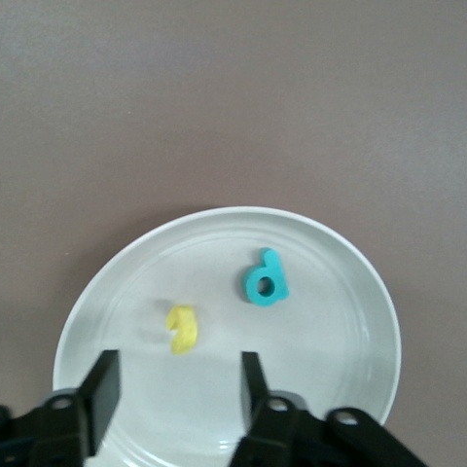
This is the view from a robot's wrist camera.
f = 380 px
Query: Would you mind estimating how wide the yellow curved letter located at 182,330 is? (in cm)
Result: 2 centimeters
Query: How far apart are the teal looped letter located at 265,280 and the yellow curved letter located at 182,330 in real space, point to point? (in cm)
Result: 6 centimeters
